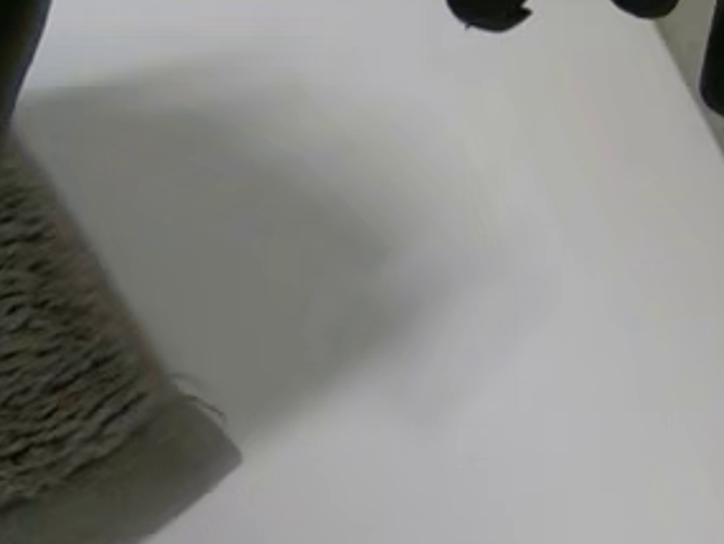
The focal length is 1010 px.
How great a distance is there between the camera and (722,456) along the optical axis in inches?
15.52

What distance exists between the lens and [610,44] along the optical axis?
49.4cm

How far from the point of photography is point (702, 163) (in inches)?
20.51

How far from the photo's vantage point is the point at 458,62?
1.258 feet

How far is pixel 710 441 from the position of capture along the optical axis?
0.392 meters

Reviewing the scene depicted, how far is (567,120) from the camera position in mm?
428
